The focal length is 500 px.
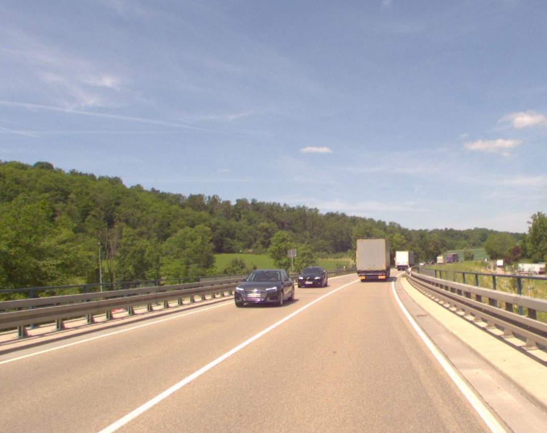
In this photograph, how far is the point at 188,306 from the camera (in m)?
19.5

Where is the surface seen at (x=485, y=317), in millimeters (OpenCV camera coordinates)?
(4256, 1980, 9287)

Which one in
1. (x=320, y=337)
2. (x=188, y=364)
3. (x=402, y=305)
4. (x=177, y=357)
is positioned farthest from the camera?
(x=402, y=305)

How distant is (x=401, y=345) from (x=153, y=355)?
15.0 feet

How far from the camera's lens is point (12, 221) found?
1483 inches

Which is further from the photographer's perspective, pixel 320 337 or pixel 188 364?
pixel 320 337

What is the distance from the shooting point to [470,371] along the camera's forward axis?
6.67 metres

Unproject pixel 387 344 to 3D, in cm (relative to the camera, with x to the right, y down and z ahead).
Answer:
(226, 247, 934)

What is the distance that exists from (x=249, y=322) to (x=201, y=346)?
424 cm

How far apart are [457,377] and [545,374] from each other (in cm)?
113

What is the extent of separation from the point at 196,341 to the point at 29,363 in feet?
10.3

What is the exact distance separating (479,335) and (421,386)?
3982mm

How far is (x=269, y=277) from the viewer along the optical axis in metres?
22.3

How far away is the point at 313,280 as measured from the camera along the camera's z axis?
35.1 meters

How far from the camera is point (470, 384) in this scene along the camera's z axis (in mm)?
5826

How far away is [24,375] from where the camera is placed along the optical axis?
7.82m

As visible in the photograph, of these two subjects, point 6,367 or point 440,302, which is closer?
point 6,367

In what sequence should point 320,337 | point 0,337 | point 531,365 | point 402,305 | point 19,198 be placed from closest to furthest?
1. point 531,365
2. point 320,337
3. point 0,337
4. point 402,305
5. point 19,198

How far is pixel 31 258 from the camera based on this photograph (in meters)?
40.0

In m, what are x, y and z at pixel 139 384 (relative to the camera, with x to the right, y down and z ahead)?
(-1.74, 2.24, 6.87)

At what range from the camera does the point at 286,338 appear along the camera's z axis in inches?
418

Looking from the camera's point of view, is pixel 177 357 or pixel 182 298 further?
pixel 182 298

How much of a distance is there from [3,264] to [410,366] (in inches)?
1471
